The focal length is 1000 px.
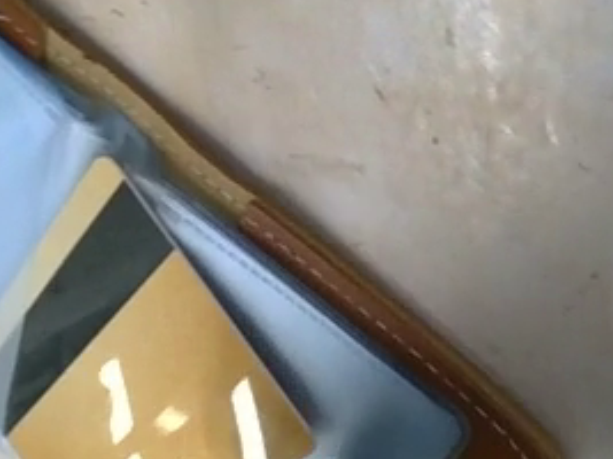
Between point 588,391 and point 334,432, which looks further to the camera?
point 334,432

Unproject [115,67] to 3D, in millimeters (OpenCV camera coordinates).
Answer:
(-29, -24, 155)

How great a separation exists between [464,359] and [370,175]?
0.027 metres

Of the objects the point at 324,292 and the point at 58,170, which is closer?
the point at 324,292

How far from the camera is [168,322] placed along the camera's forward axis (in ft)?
0.510

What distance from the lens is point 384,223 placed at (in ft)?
0.434

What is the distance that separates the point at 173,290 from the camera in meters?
0.152

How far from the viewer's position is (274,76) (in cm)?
13.5

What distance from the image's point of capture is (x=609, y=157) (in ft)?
0.356

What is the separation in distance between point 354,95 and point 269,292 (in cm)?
3.2

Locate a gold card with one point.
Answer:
[166, 400]

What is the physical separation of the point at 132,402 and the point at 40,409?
30 millimetres

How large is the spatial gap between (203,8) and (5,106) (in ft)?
0.148

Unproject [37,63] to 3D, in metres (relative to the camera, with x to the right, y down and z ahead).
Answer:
(-0.043, -0.026, 0.161)

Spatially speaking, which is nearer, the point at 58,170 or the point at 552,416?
the point at 552,416

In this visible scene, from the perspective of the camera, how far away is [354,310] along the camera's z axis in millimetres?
137

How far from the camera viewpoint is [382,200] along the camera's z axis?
131 millimetres

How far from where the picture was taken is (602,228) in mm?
112
